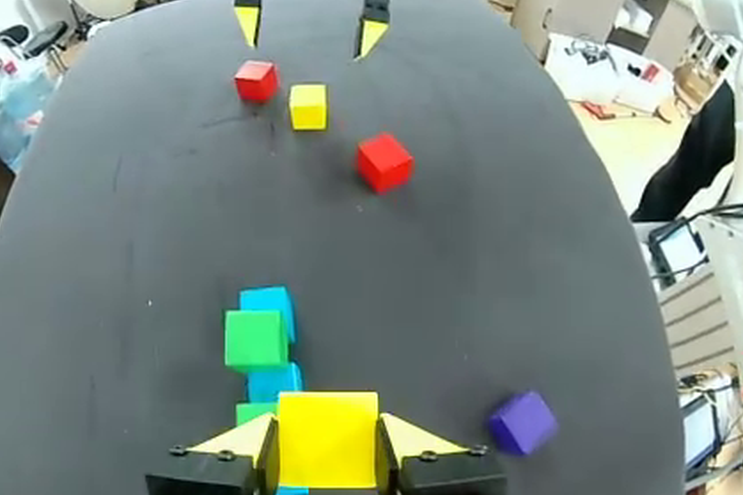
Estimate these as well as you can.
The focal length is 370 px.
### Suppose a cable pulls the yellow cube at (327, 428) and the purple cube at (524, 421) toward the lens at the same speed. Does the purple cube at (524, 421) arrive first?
no

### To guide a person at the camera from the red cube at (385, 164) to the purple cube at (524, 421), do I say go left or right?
right

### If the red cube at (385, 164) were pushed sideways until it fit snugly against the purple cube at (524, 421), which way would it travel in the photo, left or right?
right

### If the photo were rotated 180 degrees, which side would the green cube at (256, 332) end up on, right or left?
right

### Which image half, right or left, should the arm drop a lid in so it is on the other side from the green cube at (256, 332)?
right

